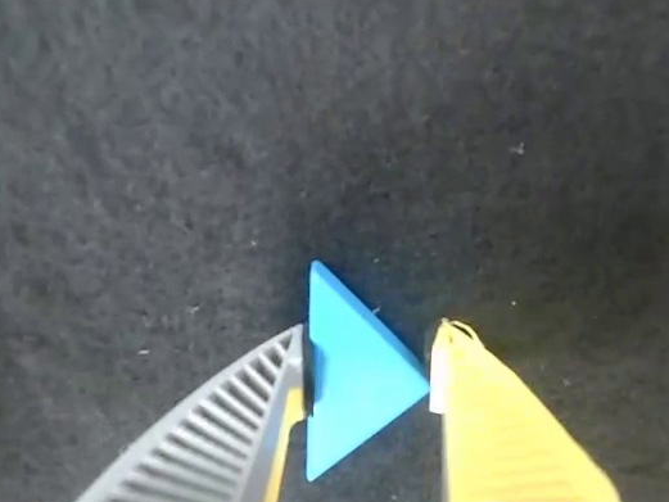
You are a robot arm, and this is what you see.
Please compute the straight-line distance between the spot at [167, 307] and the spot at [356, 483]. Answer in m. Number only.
0.055
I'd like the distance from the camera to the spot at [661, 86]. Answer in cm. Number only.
8.8
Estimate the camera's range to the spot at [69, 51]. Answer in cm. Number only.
8.8
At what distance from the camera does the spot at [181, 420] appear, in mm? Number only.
95
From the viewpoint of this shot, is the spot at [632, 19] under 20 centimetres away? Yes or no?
Yes.
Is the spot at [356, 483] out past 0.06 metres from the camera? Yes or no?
Yes.
